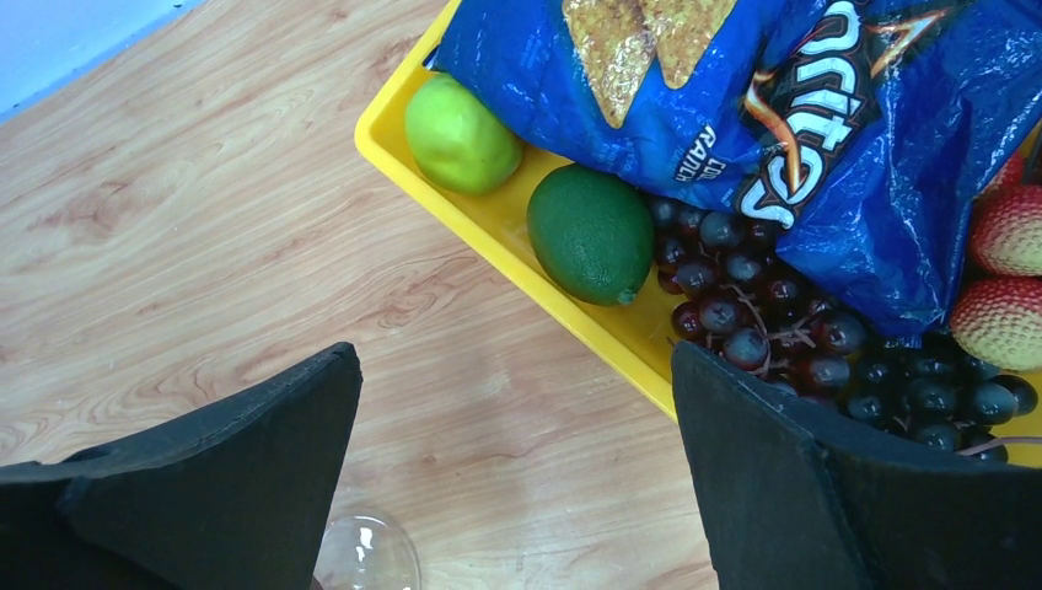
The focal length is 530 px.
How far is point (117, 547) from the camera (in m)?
0.061
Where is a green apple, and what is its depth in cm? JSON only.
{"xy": [461, 134], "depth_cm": 29.1}
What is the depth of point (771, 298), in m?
0.255
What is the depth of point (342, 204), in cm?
39.3
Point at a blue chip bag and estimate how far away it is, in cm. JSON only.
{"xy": [762, 111], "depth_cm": 21.5}
